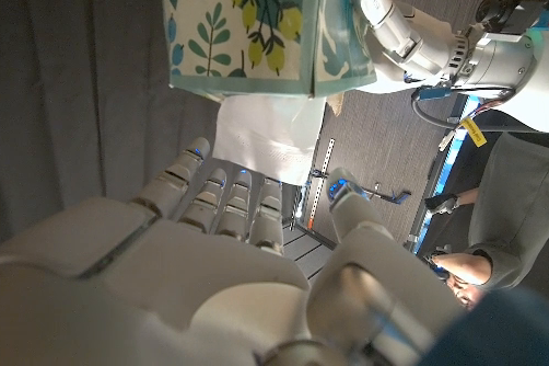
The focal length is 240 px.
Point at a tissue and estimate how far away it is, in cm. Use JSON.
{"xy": [266, 136], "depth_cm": 13.7}
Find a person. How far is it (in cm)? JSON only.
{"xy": [526, 191], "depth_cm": 115.7}
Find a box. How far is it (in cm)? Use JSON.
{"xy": [253, 26], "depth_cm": 11.0}
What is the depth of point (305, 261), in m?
2.206
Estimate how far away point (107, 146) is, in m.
0.569
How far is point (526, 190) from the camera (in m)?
1.157
